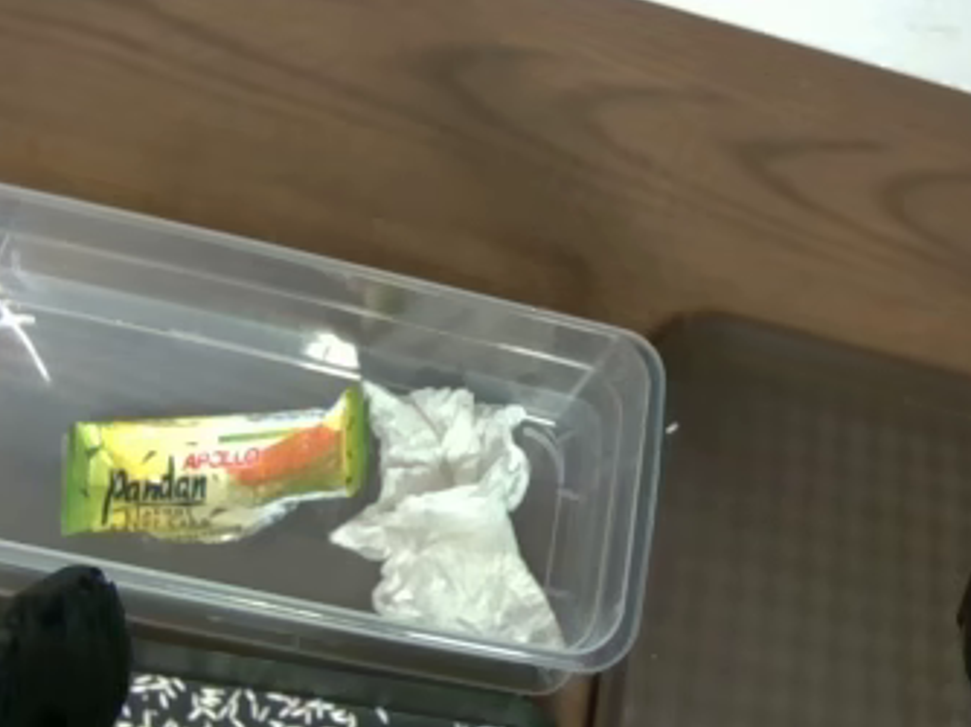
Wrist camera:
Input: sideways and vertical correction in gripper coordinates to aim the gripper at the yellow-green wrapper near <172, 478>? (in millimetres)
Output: left 159 mm; down 187 mm
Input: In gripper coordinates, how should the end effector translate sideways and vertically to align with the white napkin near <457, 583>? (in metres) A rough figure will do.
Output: left 0.03 m; down 0.22 m
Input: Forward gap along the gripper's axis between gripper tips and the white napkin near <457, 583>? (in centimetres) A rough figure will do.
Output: 23 cm
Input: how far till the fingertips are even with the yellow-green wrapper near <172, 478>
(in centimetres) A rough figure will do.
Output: 26 cm
